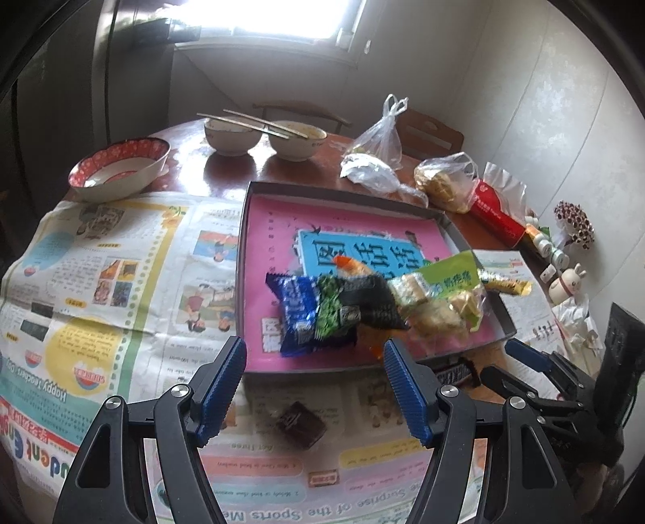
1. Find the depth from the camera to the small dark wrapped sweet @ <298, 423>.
139 mm.
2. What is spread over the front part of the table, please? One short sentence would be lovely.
The front part of the table is covered with printed newspaper sheets.
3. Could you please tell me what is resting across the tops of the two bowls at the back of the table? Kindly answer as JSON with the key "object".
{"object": "chopsticks"}
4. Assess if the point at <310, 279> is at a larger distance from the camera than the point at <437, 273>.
No.
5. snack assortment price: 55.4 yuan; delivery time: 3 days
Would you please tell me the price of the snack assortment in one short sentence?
The snack assortment costs 55.4 yuan.
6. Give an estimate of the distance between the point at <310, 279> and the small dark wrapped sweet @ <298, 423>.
115 mm.
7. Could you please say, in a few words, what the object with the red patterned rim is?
A wide white bowl
